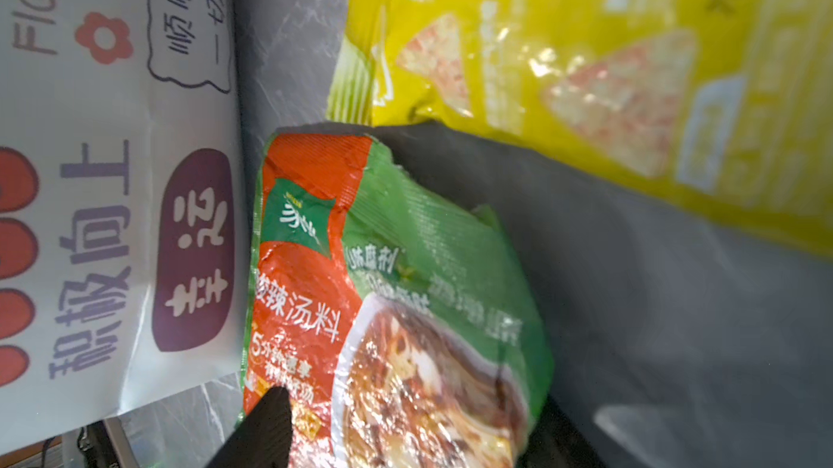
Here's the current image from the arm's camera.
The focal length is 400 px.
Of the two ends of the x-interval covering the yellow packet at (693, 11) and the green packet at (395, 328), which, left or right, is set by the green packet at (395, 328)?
left
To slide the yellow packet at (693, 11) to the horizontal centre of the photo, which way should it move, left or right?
left
